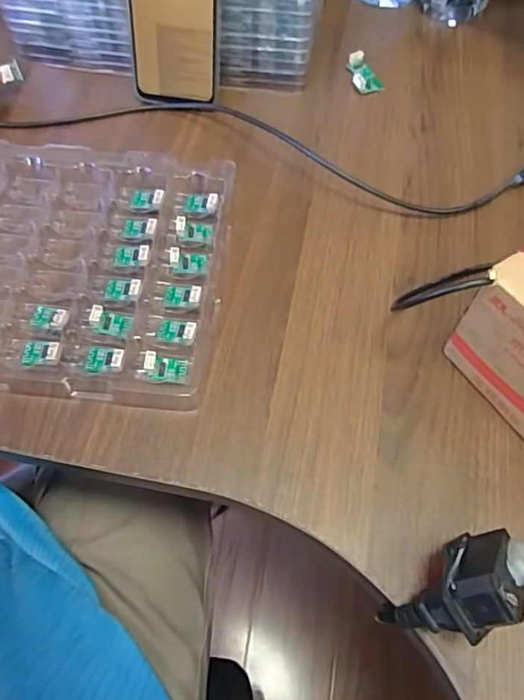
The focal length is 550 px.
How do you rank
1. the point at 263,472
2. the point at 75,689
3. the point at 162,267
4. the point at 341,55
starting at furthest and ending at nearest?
1. the point at 341,55
2. the point at 162,267
3. the point at 263,472
4. the point at 75,689

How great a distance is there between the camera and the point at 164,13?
1.483ft

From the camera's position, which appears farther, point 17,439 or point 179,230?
point 179,230

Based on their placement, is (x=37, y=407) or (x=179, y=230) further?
(x=179, y=230)

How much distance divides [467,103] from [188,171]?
0.912 feet

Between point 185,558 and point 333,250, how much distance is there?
0.934 ft

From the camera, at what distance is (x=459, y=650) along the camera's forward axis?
294 mm

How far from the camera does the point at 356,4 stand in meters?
0.590

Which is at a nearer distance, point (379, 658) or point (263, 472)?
point (263, 472)

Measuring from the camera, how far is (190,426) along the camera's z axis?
35.2 centimetres

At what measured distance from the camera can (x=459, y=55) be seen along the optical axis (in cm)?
55.7

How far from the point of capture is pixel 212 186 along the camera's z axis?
1.428ft

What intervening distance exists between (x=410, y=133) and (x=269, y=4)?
0.520ft

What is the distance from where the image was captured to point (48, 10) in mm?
475

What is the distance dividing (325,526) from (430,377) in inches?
4.91

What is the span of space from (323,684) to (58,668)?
2.730 feet

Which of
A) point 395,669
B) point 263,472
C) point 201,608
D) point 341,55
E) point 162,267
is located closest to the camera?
point 263,472

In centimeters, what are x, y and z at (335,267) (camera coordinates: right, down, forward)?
(5.4, -6.2, 41.8)

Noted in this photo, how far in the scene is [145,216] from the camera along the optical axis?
42.8cm

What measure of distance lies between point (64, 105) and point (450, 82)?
363 millimetres

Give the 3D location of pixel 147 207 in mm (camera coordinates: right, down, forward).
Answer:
(-91, -111, 431)

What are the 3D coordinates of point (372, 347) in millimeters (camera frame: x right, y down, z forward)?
(76, -2, 386)

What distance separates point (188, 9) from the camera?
44.3cm
